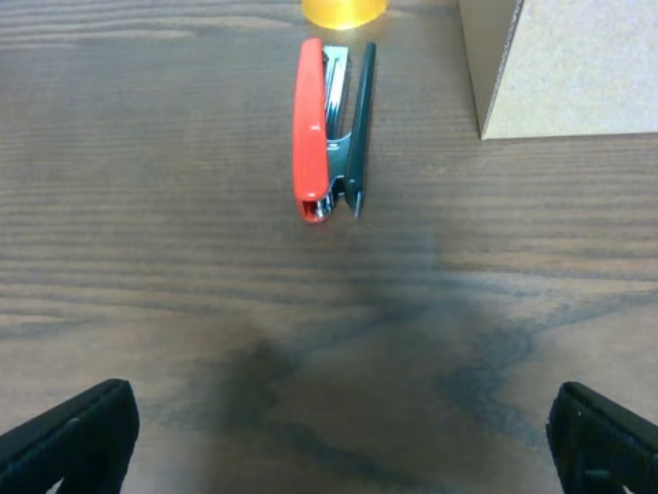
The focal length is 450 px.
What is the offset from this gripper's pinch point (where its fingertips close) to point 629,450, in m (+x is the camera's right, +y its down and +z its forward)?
(0.047, -0.002, -0.026)

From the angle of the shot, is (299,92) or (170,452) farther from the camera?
(299,92)

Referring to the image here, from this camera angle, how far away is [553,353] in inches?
6.62

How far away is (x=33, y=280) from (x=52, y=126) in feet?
0.310

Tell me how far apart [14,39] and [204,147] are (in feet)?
0.561

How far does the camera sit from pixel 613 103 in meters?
0.192

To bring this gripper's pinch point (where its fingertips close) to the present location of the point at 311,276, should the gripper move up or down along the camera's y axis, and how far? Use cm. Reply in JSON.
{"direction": "up", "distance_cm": 2.1}

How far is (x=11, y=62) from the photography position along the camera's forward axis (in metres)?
0.279

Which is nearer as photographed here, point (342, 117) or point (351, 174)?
point (351, 174)

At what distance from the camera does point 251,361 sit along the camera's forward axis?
0.179 meters

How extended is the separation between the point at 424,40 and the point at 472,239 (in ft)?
0.422

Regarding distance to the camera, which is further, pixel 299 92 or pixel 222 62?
pixel 222 62

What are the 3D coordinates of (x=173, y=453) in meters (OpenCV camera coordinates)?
(-0.058, 0.077, 0.166)

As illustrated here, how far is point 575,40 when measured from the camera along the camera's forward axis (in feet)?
0.533

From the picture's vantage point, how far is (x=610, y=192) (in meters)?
0.196

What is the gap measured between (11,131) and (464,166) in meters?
0.247

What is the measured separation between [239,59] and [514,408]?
0.228 meters

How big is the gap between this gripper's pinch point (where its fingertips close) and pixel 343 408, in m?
0.077

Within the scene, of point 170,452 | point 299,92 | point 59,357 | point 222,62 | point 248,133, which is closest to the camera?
point 170,452

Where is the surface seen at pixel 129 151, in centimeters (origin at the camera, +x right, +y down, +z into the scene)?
(-10.5, -5.0, 23.5)

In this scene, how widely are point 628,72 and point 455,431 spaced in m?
0.158

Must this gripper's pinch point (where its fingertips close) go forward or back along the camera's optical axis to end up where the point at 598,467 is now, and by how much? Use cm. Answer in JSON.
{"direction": "back", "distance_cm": 1.7}

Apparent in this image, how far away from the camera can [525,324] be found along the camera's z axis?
0.571 ft

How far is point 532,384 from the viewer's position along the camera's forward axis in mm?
164

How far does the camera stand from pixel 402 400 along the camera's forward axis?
16.6cm

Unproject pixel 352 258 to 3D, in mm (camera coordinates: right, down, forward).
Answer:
(11, 5, 195)

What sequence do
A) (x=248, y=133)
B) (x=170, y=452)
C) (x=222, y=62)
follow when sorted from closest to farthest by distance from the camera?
(x=170, y=452)
(x=248, y=133)
(x=222, y=62)
